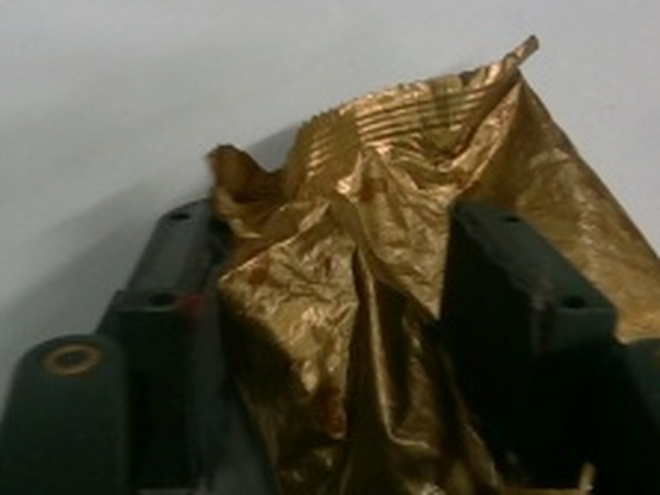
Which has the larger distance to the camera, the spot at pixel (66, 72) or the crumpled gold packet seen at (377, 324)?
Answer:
The spot at pixel (66, 72)
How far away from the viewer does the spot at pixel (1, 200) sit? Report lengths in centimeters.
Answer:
About 10.4 cm
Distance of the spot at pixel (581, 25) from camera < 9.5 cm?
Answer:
No
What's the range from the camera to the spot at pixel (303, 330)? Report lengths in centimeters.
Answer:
About 8.4 cm
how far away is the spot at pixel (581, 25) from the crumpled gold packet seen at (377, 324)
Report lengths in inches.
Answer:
About 5.1 in
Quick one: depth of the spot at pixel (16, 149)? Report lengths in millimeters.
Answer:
About 108 mm
